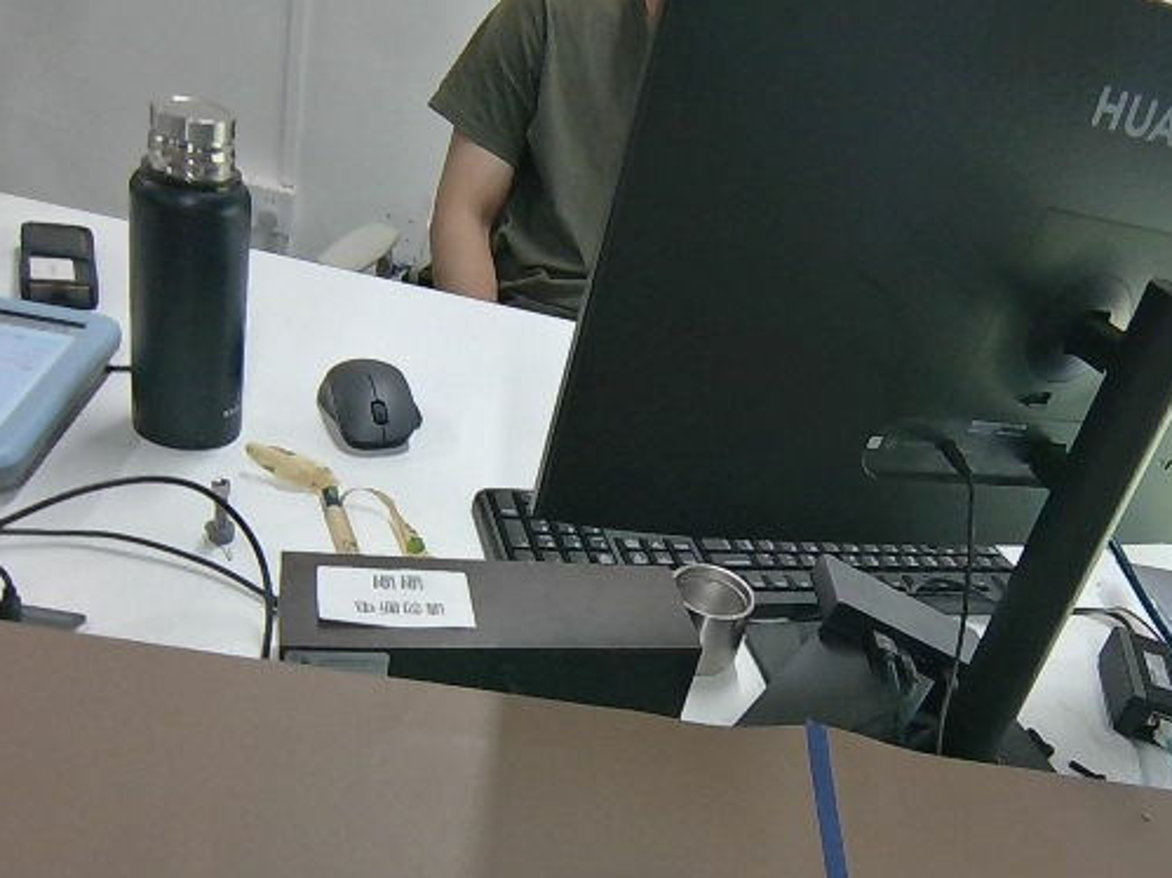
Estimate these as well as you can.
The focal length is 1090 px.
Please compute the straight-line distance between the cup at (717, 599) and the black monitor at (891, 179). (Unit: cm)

31.9 cm

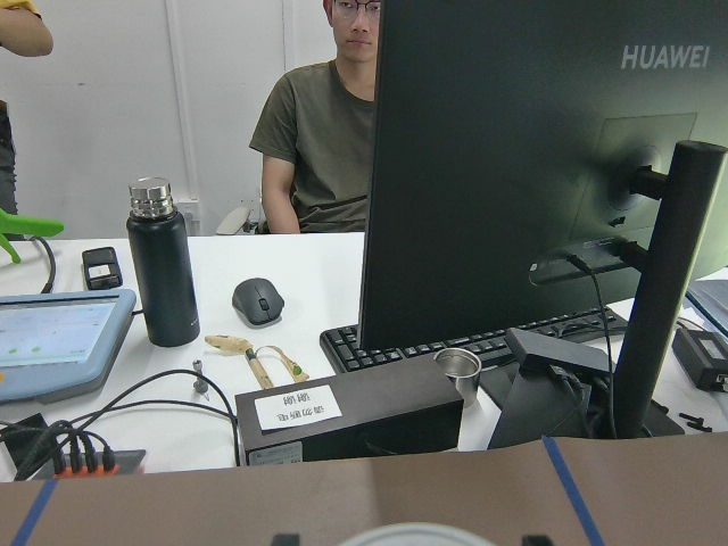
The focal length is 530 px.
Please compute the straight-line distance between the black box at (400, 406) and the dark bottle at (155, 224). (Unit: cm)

37.4 cm

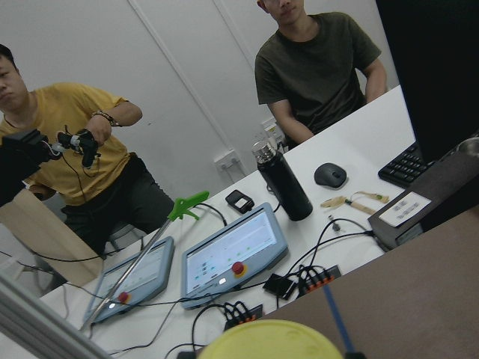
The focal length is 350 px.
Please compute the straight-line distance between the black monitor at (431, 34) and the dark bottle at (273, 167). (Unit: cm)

41.7 cm

